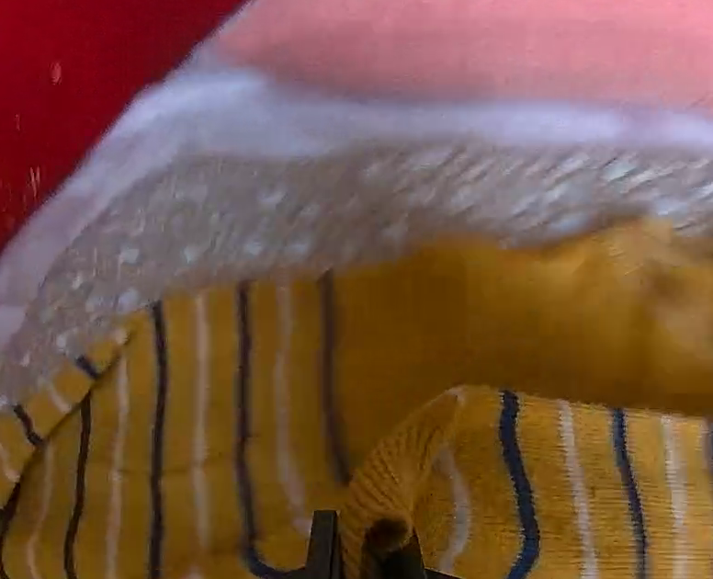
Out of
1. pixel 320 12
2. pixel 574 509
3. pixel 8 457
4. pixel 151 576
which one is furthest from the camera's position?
pixel 320 12

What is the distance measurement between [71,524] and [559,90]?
1.270 feet

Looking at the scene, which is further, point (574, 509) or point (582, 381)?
point (582, 381)

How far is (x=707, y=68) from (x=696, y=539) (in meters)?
0.29

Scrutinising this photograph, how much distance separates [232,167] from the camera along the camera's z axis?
38.5 centimetres

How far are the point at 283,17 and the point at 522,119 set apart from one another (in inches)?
6.78

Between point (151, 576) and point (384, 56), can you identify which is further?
point (384, 56)

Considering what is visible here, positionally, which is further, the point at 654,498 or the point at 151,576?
the point at 151,576

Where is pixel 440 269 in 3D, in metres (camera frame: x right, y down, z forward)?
(0.038, -0.009, 0.255)

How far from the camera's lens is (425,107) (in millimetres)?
396

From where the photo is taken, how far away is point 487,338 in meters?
0.23

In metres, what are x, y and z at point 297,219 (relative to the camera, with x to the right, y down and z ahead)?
(-0.035, -0.042, 0.333)

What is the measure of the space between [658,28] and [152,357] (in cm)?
34.4

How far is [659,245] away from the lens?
0.25 meters

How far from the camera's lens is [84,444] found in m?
0.24

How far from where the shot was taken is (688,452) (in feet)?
0.54

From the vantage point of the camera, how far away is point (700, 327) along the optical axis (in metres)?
0.22

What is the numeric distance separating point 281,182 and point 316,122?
0.07m

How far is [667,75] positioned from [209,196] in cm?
31.5

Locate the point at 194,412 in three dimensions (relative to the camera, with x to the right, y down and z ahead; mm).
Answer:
(-72, 53, 239)

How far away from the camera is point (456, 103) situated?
1.293 feet

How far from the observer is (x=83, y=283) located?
34.0cm

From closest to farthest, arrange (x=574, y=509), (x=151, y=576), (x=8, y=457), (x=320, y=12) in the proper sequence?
(x=574, y=509) → (x=151, y=576) → (x=8, y=457) → (x=320, y=12)
